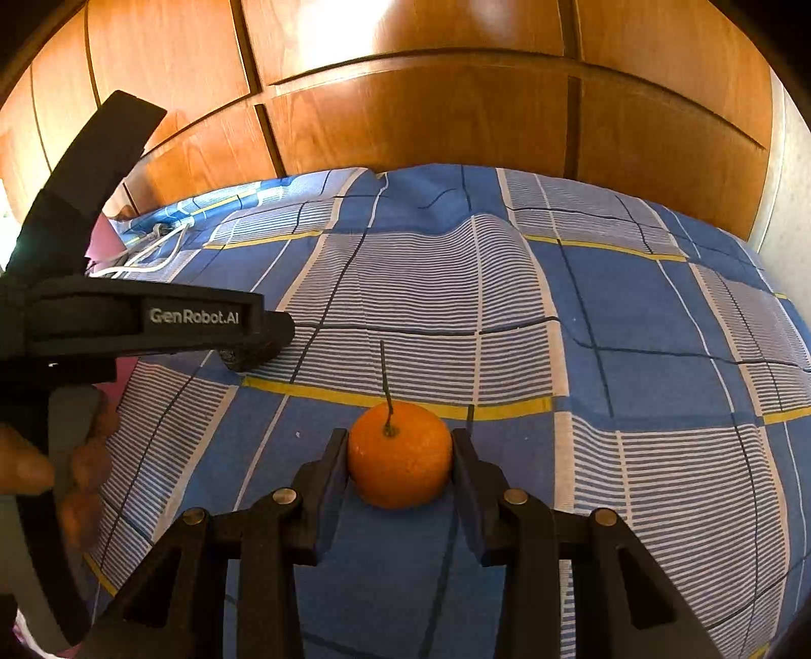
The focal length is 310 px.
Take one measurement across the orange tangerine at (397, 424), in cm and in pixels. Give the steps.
Real size ≈ 3.3 cm
Edges: (353, 424), (445, 424)
Size in pixels = 445 - 353 = 92 px
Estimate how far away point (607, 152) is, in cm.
25.8
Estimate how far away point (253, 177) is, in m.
0.375
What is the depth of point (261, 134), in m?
0.322
